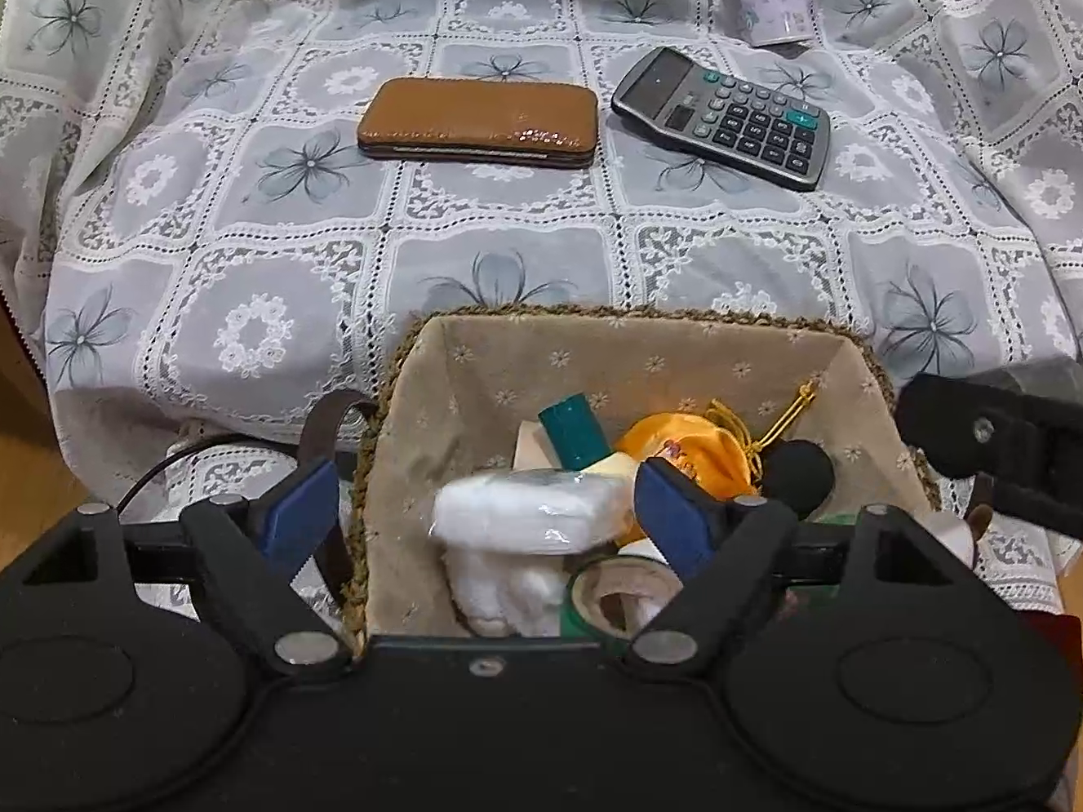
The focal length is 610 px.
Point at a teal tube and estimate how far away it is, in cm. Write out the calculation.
Pixel: (574, 432)
Opposite edges: (552, 445), (598, 421)
Size in pixels = √((598 − 552)² + (445 − 421)²) = 52 px
Real size ≈ 2.2 cm
Distance from the camera = focal length × real size ÷ size in pixels = 610 × 2.2 ÷ 52 = 25.8 cm
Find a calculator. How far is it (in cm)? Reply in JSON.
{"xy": [725, 117], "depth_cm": 37.0}
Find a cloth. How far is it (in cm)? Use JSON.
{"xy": [288, 252], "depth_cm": 32.1}
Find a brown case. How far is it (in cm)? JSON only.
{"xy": [480, 122], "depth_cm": 36.5}
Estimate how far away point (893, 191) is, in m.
0.319
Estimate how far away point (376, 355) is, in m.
0.285
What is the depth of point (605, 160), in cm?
36.3
